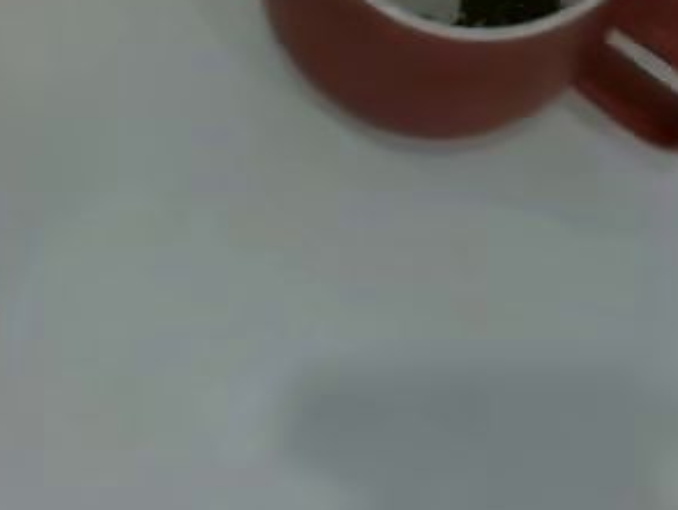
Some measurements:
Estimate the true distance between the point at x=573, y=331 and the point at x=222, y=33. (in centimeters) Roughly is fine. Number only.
13

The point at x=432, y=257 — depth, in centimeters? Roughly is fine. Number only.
39

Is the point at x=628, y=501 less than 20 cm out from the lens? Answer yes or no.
No

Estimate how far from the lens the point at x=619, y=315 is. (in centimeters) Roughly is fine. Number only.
39

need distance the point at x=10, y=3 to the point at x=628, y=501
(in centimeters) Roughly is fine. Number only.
22

